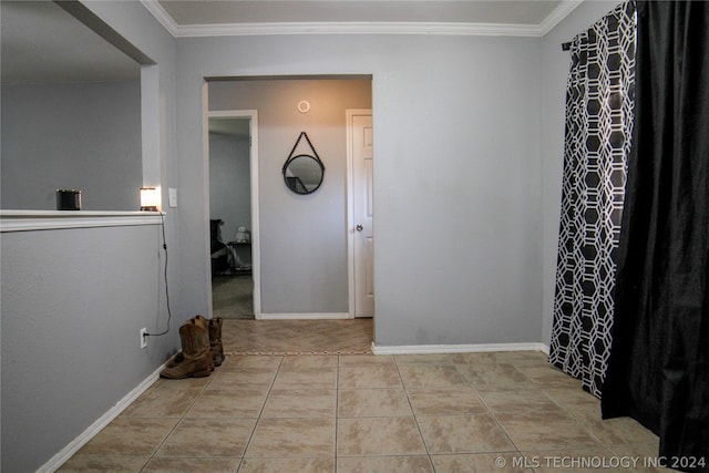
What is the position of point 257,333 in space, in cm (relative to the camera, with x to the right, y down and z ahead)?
(-88, 88, 328)

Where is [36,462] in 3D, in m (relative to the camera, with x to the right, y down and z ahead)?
(-1.25, 0.88, 1.42)

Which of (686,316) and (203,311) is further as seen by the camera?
(203,311)

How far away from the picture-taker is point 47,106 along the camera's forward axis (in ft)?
12.5

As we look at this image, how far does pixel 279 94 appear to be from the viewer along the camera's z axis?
3.69 m

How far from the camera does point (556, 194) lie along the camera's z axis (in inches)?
101

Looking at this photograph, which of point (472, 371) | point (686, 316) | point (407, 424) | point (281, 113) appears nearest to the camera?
point (686, 316)

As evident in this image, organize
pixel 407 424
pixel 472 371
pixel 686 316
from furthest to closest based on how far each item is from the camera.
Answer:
pixel 472 371 → pixel 407 424 → pixel 686 316

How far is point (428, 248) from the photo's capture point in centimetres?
274

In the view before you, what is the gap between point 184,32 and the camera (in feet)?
8.70

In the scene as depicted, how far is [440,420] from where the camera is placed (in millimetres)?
1855

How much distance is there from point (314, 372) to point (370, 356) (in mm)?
484

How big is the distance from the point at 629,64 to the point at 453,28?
124cm

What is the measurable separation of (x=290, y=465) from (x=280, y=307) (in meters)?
2.28

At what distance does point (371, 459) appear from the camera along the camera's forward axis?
1.56 metres

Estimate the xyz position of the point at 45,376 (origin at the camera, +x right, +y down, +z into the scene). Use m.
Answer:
(-1.26, 0.57, 1.48)

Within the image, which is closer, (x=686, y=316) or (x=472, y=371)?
(x=686, y=316)

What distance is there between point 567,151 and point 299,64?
6.40 feet

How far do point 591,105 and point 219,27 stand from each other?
2.52 metres

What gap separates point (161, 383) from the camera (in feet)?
7.50

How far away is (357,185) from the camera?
3709 millimetres

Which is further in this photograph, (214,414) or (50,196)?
(50,196)

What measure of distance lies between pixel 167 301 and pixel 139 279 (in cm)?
39
